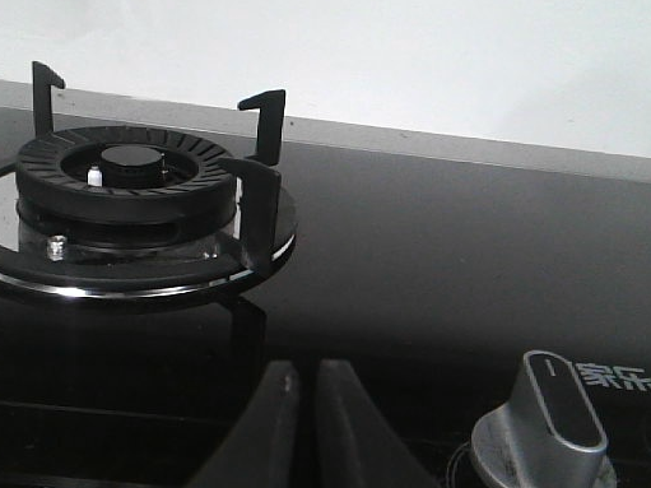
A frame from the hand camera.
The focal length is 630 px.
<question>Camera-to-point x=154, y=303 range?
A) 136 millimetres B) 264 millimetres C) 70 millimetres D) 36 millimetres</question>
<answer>B</answer>
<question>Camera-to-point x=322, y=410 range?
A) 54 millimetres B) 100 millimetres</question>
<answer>B</answer>
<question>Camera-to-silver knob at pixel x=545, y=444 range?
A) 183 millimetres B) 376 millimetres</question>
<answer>A</answer>
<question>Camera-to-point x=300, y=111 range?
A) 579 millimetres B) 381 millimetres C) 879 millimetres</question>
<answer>A</answer>
